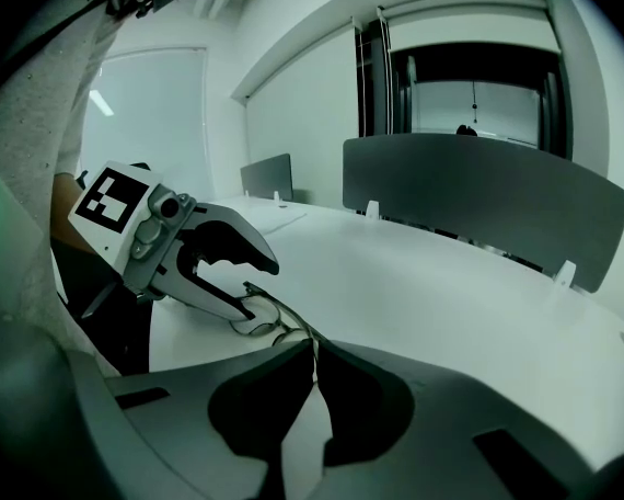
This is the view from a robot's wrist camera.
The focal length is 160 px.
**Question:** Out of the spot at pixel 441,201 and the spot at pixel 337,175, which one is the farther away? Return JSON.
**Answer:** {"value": "spot at pixel 337,175"}

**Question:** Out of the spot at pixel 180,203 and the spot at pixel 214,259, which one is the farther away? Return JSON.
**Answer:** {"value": "spot at pixel 214,259"}

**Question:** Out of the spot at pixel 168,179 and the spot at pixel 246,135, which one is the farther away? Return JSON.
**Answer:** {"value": "spot at pixel 246,135"}

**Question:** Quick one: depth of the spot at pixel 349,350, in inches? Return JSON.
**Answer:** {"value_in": 3.3}

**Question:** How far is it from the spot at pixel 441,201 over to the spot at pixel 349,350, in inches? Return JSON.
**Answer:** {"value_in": 18.0}

